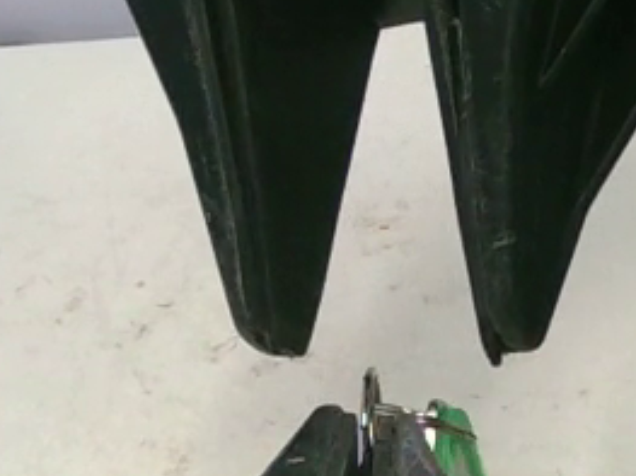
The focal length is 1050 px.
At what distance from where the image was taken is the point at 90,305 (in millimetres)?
553

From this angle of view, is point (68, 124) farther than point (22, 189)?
Yes

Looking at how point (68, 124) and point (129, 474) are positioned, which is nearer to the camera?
point (129, 474)

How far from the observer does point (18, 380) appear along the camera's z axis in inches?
20.25

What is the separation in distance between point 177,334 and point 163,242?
87mm

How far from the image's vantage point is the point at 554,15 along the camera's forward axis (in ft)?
0.518

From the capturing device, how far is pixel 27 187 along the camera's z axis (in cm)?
68.5

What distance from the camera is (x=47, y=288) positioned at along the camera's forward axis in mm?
579

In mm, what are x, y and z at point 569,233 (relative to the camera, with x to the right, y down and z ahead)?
(39, -1, 161)

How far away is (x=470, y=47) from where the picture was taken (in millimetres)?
148

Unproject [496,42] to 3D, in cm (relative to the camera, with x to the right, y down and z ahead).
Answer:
(2.5, -2.7, 14.6)

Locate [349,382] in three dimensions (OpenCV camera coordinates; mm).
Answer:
(15, 64, 453)

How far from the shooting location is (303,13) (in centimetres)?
19.0

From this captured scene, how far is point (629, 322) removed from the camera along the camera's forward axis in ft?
1.444

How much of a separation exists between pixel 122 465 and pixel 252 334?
291 millimetres

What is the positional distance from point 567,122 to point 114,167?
542 mm

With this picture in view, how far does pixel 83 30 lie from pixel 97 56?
13.1 centimetres

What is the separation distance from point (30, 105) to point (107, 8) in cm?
18.0

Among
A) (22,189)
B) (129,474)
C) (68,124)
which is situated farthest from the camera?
(68,124)

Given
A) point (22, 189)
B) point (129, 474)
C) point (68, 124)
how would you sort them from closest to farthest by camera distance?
1. point (129, 474)
2. point (22, 189)
3. point (68, 124)

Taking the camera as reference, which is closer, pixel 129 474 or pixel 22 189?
pixel 129 474

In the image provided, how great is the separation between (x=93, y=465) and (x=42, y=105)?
1.329 ft

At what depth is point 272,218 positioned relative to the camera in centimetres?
17.6
